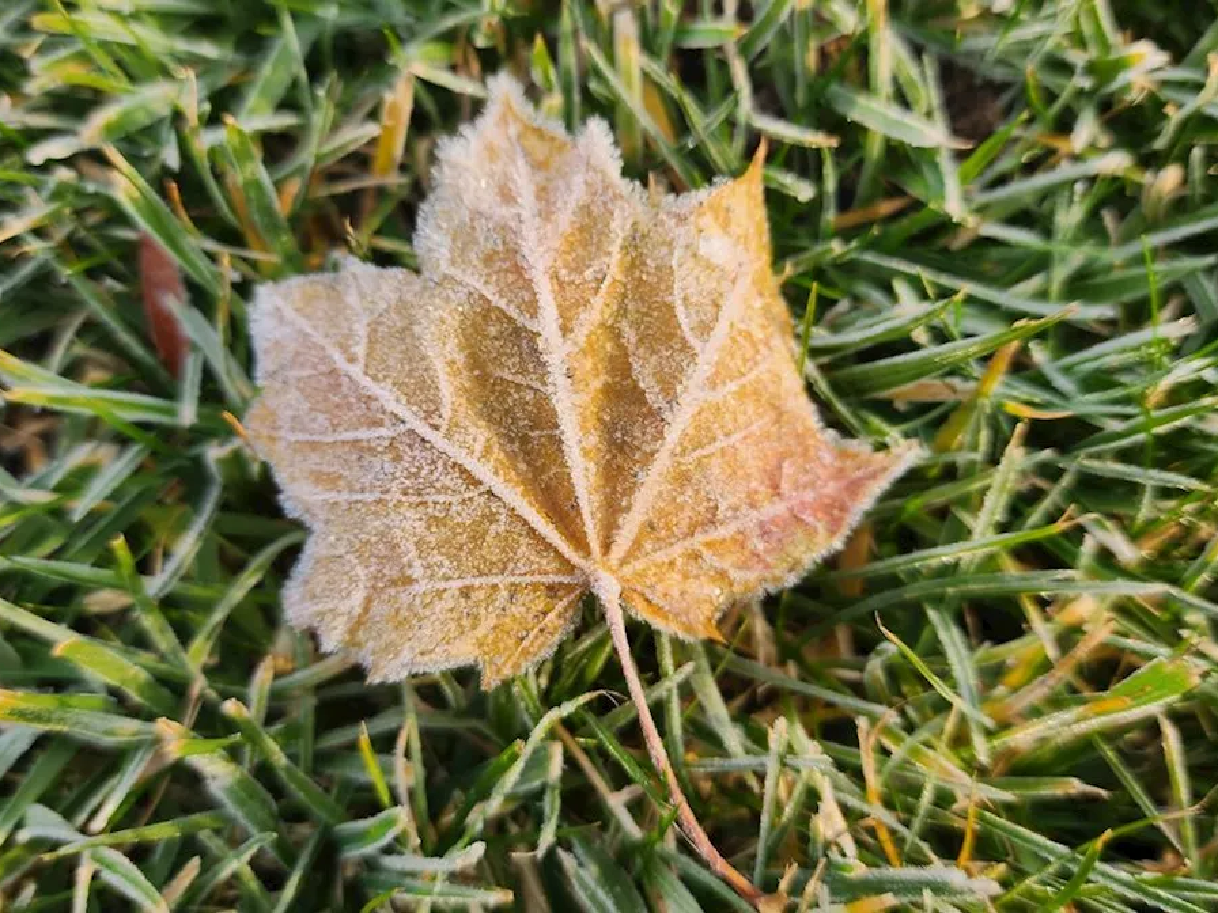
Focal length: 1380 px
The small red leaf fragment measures 0.6 cm across.
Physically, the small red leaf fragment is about 2.1 cm in length.
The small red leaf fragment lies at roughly 20.5 cm from the camera.
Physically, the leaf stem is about 4.4 cm in length.
